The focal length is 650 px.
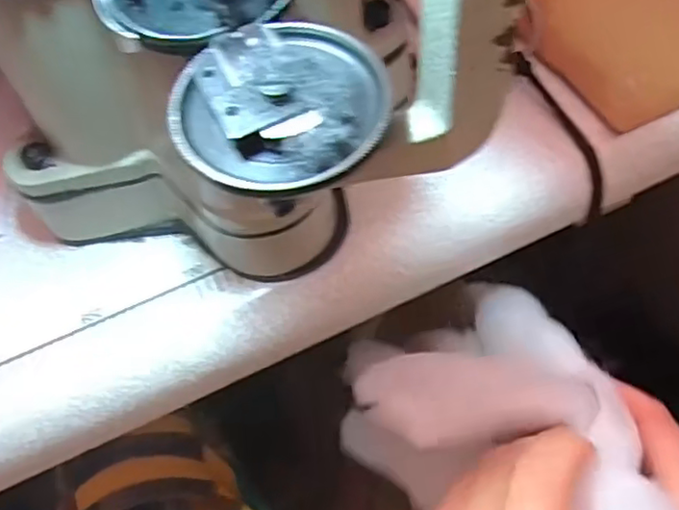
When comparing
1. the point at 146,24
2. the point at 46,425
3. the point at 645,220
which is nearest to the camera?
the point at 146,24

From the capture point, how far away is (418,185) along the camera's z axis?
33.2cm

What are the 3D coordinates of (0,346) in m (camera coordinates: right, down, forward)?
(-0.160, 0.043, 0.305)

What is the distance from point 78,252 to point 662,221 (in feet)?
1.859

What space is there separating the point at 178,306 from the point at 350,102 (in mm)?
173

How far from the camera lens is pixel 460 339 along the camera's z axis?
37.1 centimetres

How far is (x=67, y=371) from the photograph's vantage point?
0.965 ft

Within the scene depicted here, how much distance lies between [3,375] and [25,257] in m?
0.062

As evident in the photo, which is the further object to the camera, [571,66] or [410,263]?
[571,66]

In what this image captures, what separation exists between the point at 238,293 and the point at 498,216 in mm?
137

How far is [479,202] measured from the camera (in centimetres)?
32.9

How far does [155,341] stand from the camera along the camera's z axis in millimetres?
302

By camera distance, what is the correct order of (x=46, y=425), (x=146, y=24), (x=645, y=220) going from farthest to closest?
(x=645, y=220), (x=46, y=425), (x=146, y=24)

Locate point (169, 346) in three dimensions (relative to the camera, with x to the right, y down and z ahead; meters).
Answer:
(-0.080, 0.043, 0.303)

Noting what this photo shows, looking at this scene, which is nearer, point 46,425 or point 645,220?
point 46,425

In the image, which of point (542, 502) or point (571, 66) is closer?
point (542, 502)

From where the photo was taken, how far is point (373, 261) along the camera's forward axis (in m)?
0.318

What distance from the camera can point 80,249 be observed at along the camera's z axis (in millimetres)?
326

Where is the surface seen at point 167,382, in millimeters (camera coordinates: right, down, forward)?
(-81, 60, 304)

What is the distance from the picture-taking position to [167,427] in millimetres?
457

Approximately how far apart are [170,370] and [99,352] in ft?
0.109

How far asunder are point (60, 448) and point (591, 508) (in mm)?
227

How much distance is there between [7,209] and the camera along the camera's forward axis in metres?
0.340
